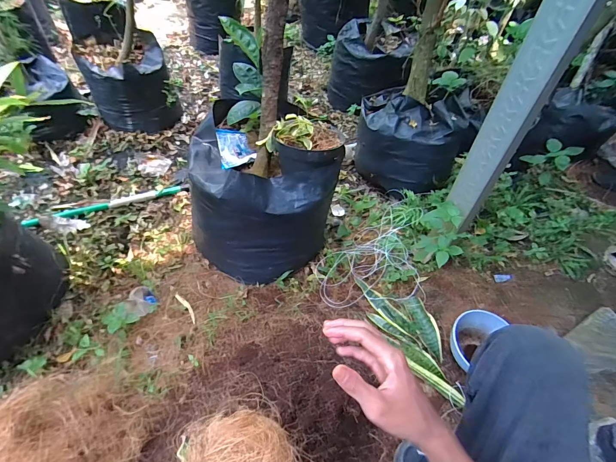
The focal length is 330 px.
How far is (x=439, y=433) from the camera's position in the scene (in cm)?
30.5

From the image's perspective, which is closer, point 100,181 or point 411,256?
point 411,256

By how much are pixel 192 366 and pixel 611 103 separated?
6.311 feet

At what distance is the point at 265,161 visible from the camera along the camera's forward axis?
71.6cm

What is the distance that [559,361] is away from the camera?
1.177ft

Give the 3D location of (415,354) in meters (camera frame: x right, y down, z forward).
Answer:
(0.231, 0.266, 0.704)

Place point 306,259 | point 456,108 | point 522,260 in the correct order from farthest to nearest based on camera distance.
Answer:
1. point 456,108
2. point 522,260
3. point 306,259

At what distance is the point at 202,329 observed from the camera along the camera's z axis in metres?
0.710

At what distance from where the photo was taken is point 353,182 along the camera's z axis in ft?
3.682

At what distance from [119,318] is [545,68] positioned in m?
0.891

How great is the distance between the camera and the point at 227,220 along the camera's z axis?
2.232ft

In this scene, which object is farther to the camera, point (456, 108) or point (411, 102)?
point (456, 108)

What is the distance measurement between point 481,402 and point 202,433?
0.305 metres

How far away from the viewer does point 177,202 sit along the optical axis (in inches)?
38.29

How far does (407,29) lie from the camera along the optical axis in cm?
133.6

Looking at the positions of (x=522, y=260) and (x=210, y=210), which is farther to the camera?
(x=522, y=260)

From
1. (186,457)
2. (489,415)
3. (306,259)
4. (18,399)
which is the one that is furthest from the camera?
(306,259)

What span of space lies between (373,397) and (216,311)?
51.8 centimetres

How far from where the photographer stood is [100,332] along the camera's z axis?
687 millimetres

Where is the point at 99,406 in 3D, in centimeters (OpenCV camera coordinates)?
(-34.7, 29.2, 54.3)

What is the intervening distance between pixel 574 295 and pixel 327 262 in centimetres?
68.8

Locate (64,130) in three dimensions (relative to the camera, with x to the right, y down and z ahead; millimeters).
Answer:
(-830, -344, 1113)

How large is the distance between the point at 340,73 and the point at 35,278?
49.51 inches
